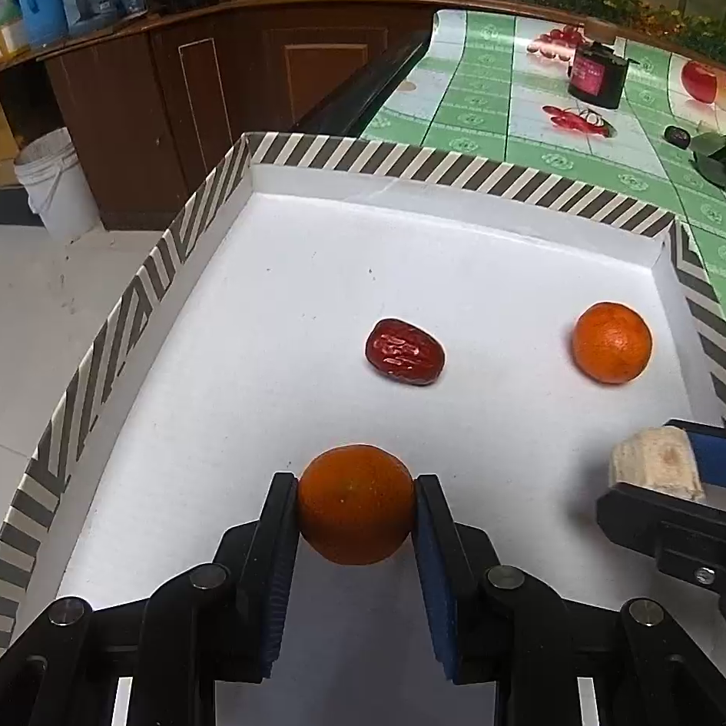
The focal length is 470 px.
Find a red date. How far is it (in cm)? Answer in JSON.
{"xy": [403, 352], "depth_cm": 16.1}
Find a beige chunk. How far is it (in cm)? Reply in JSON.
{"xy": [655, 459], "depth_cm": 11.2}
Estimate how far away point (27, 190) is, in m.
1.370
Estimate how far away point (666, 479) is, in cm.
10.8
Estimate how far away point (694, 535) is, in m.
0.087
